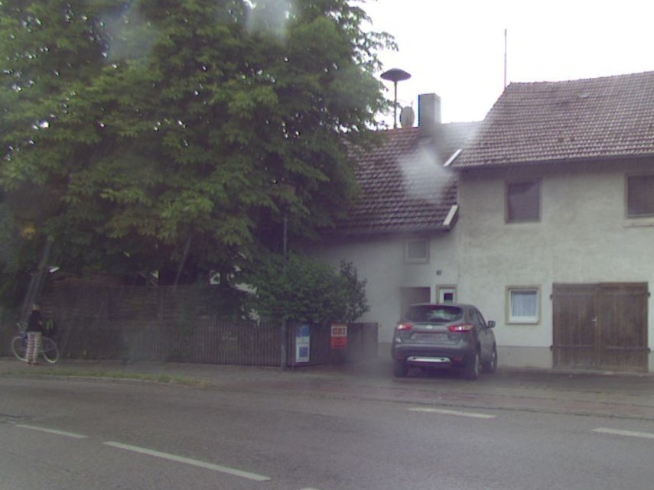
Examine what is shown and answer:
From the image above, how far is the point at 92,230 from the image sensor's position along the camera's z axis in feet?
59.9

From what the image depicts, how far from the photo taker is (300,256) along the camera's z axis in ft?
65.1

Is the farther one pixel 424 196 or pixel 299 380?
pixel 424 196

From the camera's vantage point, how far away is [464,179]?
67.9 ft

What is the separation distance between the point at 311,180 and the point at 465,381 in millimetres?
6098

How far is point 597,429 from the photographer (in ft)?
28.7

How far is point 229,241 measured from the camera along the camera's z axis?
52.8 feet

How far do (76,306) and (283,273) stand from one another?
6888mm

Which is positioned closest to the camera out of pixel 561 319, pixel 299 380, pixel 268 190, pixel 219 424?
pixel 219 424

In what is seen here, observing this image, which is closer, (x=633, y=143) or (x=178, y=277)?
(x=633, y=143)

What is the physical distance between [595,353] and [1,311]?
16.1 metres

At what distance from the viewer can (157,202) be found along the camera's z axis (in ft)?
56.5

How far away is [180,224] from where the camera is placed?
16.5 m

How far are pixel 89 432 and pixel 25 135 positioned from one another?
35.6ft

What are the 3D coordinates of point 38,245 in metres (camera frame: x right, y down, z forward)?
(-6.85, 0.05, 19.45)

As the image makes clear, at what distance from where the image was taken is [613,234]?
18506mm

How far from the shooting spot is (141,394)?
13.9 m

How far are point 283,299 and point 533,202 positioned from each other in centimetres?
718

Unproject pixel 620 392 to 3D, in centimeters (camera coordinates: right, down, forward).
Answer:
(517, 251, 1278)

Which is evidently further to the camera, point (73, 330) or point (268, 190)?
point (73, 330)

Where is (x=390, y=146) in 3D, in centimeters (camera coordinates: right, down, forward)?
(225, -330, 2652)

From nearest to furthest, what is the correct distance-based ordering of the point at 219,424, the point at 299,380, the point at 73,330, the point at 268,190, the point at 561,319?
the point at 219,424, the point at 299,380, the point at 268,190, the point at 561,319, the point at 73,330

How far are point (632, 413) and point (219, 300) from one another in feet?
36.0
